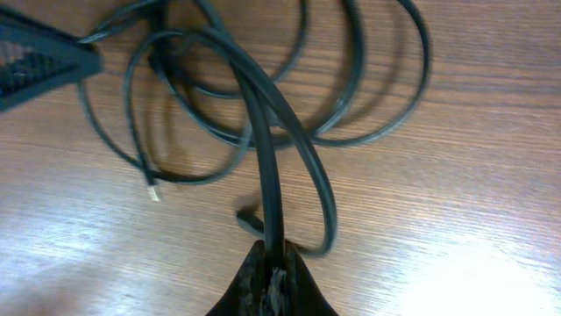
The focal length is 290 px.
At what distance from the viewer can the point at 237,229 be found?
236 millimetres

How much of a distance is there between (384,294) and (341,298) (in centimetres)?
3.3

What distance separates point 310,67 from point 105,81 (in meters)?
0.184

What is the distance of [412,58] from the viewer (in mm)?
204

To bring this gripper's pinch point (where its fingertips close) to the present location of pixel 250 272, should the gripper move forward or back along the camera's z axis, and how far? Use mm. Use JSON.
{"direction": "back", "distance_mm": 24}

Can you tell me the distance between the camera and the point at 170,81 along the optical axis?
24.2 cm

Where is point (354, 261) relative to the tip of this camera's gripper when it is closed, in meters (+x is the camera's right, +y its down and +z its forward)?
(0.059, 0.045, 0.123)

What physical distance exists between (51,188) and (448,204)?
1.141 feet

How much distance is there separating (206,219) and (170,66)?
133mm

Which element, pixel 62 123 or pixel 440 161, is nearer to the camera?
pixel 440 161

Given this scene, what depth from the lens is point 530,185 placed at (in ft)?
0.632

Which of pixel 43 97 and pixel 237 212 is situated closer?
pixel 237 212

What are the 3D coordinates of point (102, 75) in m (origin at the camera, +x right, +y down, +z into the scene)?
(-0.159, -0.074, 0.255)

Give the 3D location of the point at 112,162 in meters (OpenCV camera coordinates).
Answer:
(-0.150, 0.005, 0.256)

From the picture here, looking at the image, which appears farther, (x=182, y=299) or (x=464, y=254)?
(x=182, y=299)

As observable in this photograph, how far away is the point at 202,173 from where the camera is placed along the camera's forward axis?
9.43 inches

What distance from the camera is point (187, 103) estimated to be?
0.239m

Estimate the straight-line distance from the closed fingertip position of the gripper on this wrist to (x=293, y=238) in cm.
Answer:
13.6

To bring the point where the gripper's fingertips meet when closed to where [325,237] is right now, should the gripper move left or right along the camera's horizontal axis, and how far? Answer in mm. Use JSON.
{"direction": "right", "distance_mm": 37}

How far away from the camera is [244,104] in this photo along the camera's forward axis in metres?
0.230

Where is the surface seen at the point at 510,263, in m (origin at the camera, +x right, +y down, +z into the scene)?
(0.163, 0.075, 0.197)

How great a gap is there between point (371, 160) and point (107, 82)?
23.7cm

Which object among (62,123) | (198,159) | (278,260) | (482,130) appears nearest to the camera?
(278,260)

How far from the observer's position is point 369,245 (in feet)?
0.707

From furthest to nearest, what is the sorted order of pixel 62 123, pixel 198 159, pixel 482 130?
pixel 62 123 > pixel 198 159 > pixel 482 130

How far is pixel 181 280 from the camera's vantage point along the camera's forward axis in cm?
24.8

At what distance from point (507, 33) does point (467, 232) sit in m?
0.139
